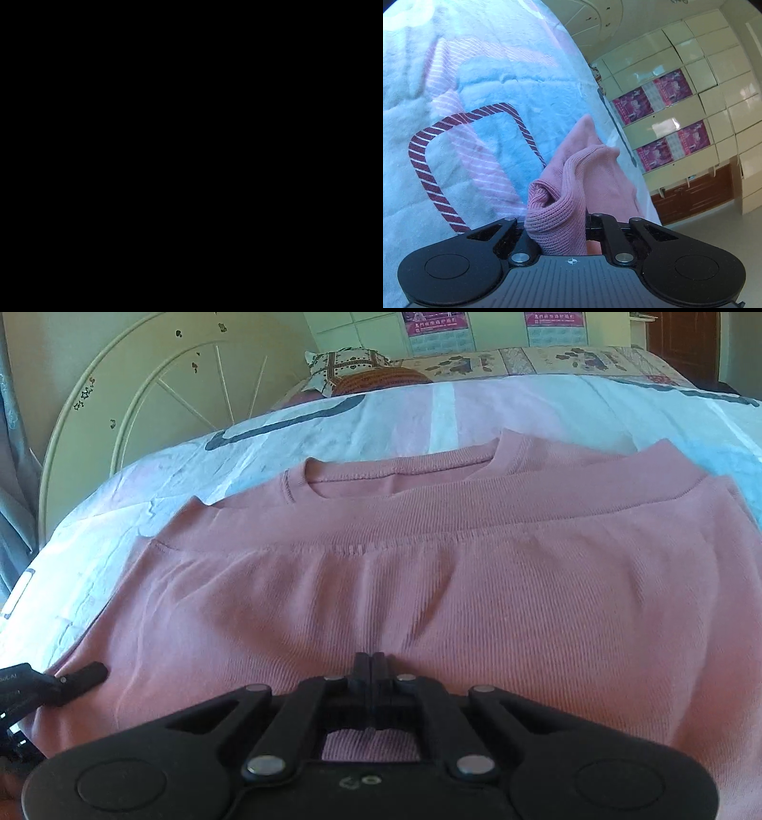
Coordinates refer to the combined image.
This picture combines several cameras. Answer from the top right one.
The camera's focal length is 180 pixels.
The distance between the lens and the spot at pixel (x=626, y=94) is 2.10 m.
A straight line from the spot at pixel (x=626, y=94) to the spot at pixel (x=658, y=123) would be 0.57 m long.
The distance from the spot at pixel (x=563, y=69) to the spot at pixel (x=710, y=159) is 2.68 m.
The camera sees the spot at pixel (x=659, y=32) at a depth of 1.58 m.
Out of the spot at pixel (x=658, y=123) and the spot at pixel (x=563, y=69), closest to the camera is the spot at pixel (x=563, y=69).
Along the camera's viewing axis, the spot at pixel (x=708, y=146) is 1.96 m out.
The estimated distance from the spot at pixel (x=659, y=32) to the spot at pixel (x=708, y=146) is 1.68 m.
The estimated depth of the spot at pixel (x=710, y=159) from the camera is 2.02 m.
